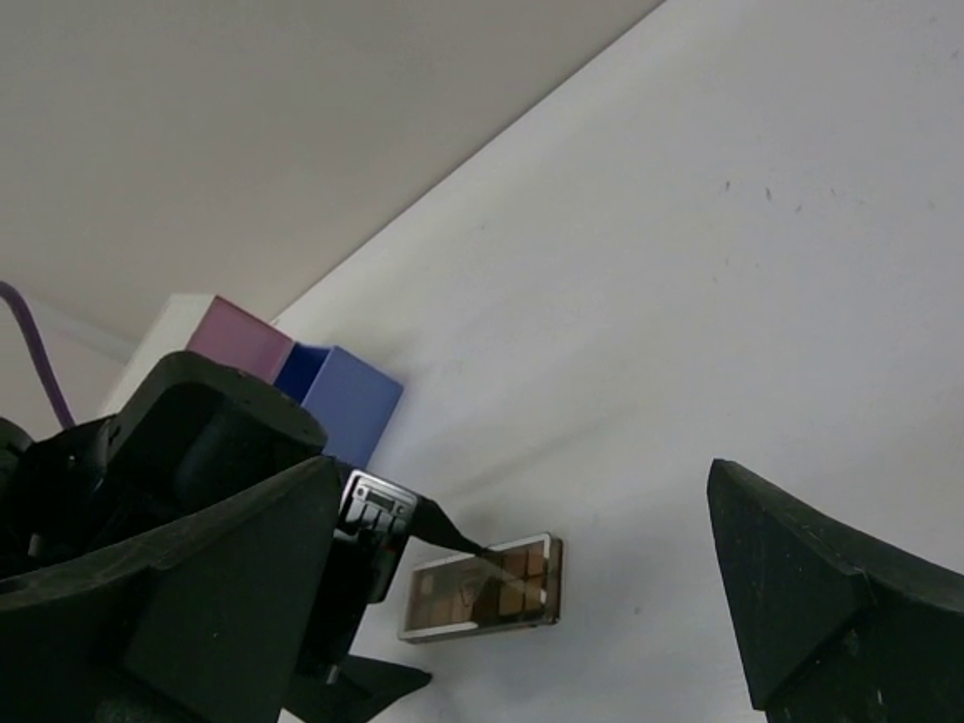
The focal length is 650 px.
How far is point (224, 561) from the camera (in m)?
0.098
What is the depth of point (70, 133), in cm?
71.1
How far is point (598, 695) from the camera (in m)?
0.327
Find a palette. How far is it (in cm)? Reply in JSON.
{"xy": [506, 589], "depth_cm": 39.0}
